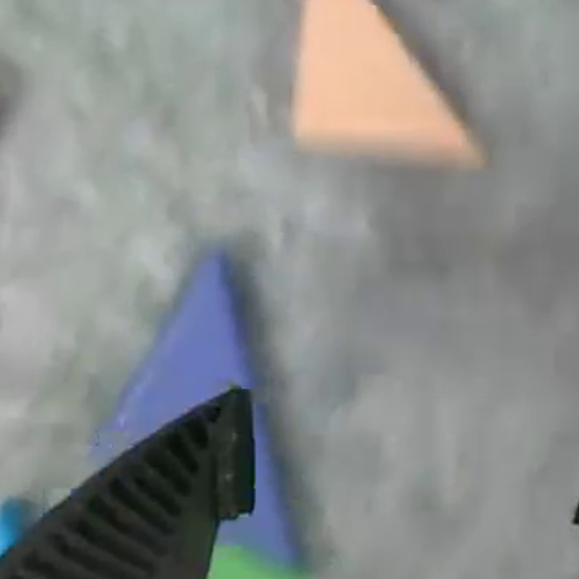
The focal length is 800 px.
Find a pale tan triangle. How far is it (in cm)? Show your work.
Position in the image: (363, 68)
Edges: (294, 116), (402, 39)
Span in the image = sqrt((402 - 294)^2 + (116 - 39)^2) = 133 px
Real span: about 2.4 cm
Depth = focal length * real span / span in the image = 800 * 2.4 / 133 = 14.4 cm
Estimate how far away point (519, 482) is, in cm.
17.4
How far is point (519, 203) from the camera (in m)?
0.16
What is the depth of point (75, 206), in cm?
15.2
